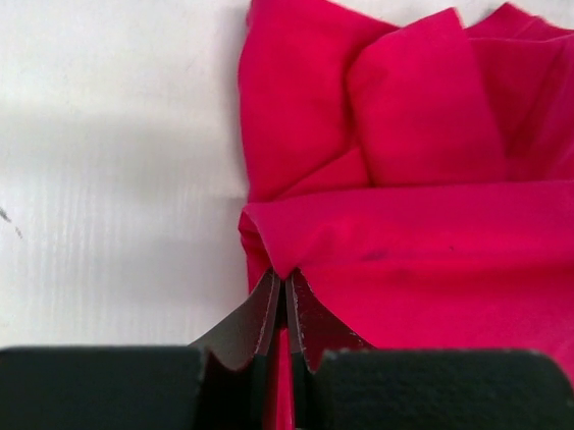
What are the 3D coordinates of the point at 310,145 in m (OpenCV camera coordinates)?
(0.011, -0.033, 0.194)

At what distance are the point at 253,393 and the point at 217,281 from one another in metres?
0.16

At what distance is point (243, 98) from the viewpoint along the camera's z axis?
0.19m

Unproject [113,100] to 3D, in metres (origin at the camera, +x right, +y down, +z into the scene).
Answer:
(-0.084, -0.055, 0.195)

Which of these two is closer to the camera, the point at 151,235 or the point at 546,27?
the point at 151,235

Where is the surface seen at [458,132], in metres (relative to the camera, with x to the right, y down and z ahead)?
(0.084, -0.040, 0.197)

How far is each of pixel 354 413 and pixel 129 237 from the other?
18.5 centimetres

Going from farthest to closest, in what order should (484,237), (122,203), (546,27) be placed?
1. (546,27)
2. (122,203)
3. (484,237)

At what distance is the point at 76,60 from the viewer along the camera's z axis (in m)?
0.19

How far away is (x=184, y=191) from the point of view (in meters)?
0.20

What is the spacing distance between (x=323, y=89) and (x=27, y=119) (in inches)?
5.52

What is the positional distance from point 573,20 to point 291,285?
10.29 inches

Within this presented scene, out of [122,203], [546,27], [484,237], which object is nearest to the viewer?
[484,237]

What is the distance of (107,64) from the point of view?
0.638 ft

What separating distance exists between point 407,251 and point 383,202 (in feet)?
0.07

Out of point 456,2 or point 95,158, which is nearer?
point 95,158

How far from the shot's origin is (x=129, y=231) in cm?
19.5

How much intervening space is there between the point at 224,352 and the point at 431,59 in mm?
179

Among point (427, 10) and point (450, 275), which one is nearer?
point (450, 275)

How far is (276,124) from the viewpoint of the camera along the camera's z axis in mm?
190

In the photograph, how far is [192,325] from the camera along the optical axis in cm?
19.9

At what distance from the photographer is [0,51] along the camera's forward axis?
7.30 inches

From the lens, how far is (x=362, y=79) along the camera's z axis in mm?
192
